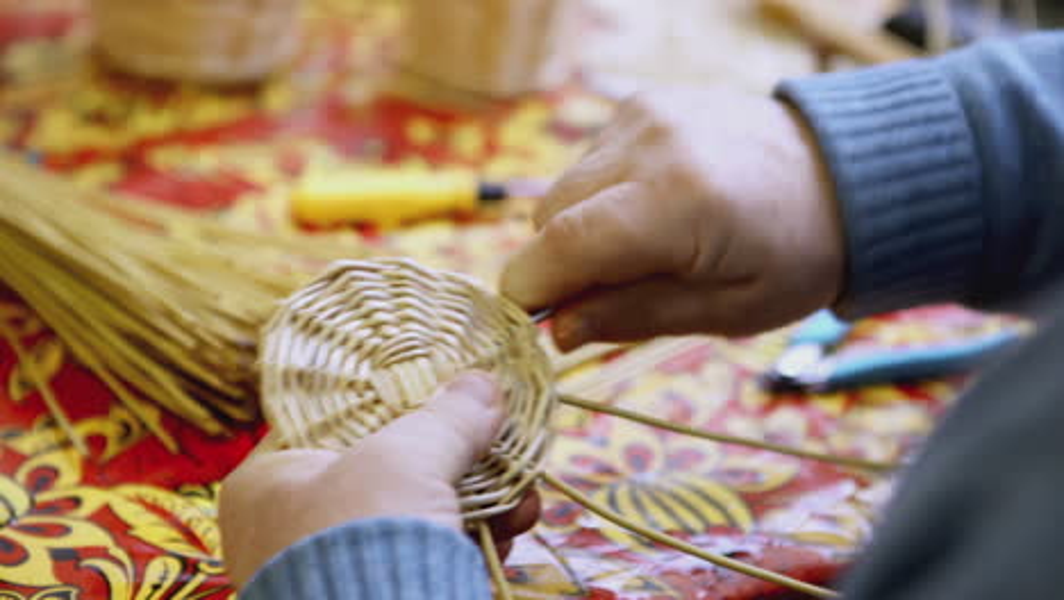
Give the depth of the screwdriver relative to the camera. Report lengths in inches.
26.3 in.
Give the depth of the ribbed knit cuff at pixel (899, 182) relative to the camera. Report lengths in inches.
20.8 in.
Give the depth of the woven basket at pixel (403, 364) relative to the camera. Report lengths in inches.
19.2 in.
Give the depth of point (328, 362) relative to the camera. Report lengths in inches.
19.4 in.
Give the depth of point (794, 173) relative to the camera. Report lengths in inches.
20.6 in.
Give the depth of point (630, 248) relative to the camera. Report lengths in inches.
19.7 in.
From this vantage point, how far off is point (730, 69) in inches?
31.9 in.
